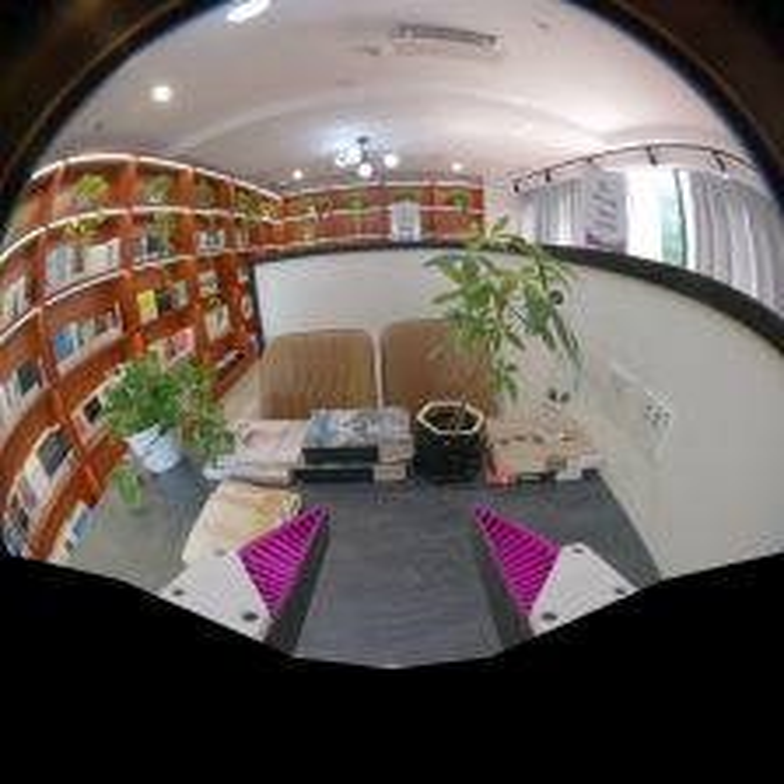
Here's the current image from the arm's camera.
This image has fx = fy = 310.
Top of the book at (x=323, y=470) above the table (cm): 4
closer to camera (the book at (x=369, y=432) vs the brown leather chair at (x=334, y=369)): book
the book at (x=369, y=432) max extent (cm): 20
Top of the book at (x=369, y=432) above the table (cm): 9
